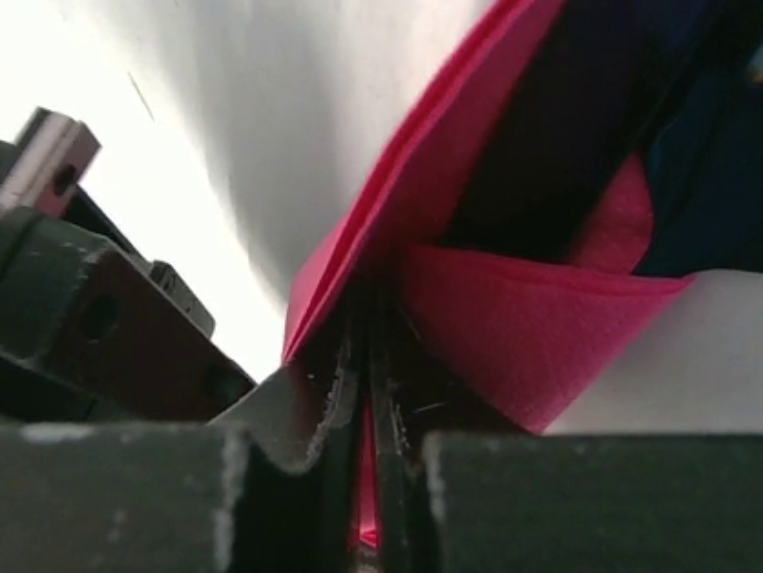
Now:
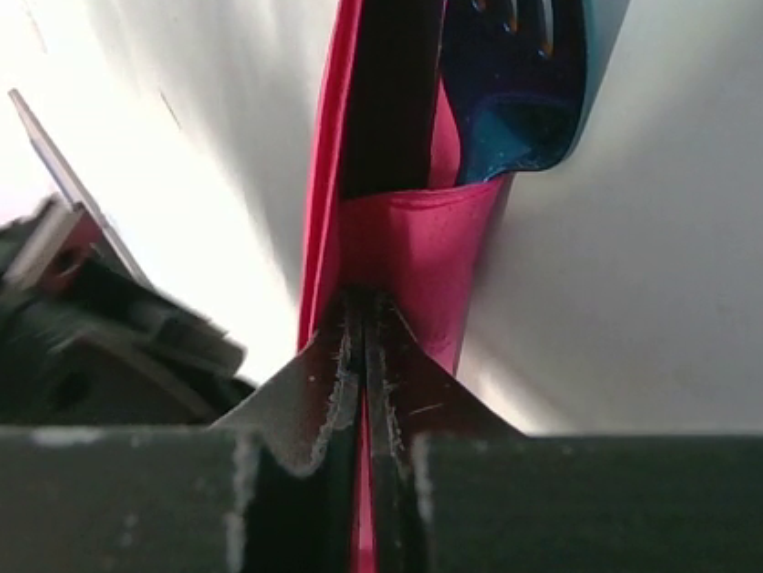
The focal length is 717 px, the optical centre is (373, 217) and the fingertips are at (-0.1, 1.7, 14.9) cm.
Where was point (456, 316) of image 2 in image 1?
[567, 390]
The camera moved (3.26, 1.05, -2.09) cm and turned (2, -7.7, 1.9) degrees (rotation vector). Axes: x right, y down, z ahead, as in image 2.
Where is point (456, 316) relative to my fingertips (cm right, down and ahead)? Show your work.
Same point in image 1: (567, 390)
Lens distortion: small
Corrected for the turn = (567, 390) rotated by (-2, 7.7, -1.9) degrees = (684, 417)
Disparity in x = 684 - 456 = 228 px
Pixels from centre = 684 - 373 = 311 px
Depth = (focal length * move right - pixels from centre * move ahead) / disparity = (717 * 3.26 - 311 * (-2.09)) / 228 = (2337.42 - (-649.99)) / 228 = 2987.41 / 228 = 13.1 cm
Right of the camera = (x - centre x) * depth / focal length = (456 - 373) * 13.1 / 717 = 1.5 cm
Down from the camera = (y - centre y) * depth / focal length = (316 - 217) * 13.1 / 717 = 1.8 cm
Offset = (right, down, depth) - fingertips = (1.5, 1.8, 13.1) - (-0.1, 1.7, 14.9) = (1.6, 0.1, -1.8) cm
Between the fingers? maybe
